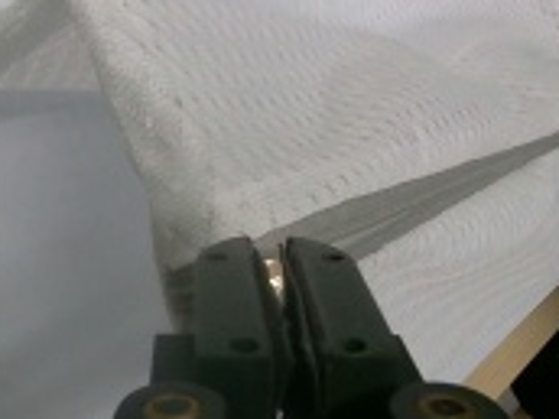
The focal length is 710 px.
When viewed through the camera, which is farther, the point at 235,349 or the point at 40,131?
the point at 40,131

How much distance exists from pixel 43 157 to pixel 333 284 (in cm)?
13.4

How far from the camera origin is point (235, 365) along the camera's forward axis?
0.080m

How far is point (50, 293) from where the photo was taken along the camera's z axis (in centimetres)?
20.4

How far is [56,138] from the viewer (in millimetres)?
209

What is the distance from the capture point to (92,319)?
214 mm

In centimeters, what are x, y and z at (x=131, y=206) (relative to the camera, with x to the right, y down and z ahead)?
(-4.9, -0.1, 22.8)

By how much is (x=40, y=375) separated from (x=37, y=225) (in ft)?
0.145

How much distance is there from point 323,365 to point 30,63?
0.141 metres

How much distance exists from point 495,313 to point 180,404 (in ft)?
1.149

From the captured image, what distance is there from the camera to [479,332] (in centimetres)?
38.8

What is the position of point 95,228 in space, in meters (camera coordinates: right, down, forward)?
(-0.058, 0.006, 0.217)

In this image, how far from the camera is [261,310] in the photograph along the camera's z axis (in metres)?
0.091

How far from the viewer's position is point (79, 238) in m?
0.213

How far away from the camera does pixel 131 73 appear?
0.147 meters

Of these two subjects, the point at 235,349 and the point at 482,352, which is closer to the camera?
the point at 235,349

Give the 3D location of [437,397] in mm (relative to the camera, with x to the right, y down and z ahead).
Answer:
(16, 19, 73)

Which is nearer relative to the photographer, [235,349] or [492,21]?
[235,349]

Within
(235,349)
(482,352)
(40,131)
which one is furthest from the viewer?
(482,352)

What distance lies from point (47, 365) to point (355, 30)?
0.657ft

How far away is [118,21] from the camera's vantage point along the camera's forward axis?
0.160 meters

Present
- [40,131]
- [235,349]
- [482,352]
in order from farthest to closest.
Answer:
[482,352] → [40,131] → [235,349]

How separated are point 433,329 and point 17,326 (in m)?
0.217
